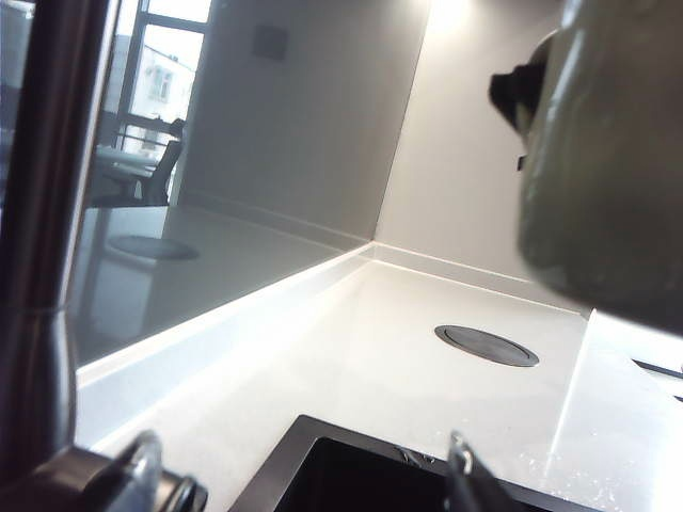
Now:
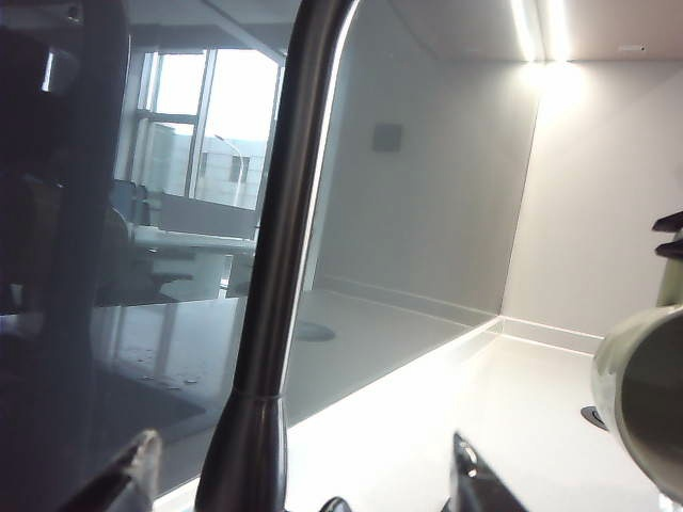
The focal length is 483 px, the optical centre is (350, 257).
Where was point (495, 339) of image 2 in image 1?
[366, 264]
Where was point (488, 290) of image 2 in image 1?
[362, 216]
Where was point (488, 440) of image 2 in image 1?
[346, 357]
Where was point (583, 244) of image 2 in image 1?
[453, 176]
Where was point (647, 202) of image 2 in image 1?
[513, 139]
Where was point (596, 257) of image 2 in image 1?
[463, 189]
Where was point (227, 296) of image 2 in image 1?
hidden
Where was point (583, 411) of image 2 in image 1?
[436, 329]
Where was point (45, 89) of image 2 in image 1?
out of view
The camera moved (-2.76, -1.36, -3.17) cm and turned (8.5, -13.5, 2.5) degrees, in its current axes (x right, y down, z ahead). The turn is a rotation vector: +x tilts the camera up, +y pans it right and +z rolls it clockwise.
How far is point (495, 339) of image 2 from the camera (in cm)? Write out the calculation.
Match in image 1: (366, 264)
Lens distortion: small
Without the rotation = (366, 264) rotated by (-8.5, 13.5, -2.5) degrees = (486, 335)
Disparity in x = 486 - 495 = -9 px, too small to triangulate
Estimated depth ≈ 124.3 cm
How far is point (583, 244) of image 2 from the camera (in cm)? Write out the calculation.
Match in image 1: (453, 176)
Lens distortion: small
Without the rotation = (453, 176) rotated by (-8.5, 13.5, -2.5) degrees = (576, 238)
Disparity in x = 576 - 583 = -7 px, too small to triangulate
Estimated depth ≈ 120.1 cm
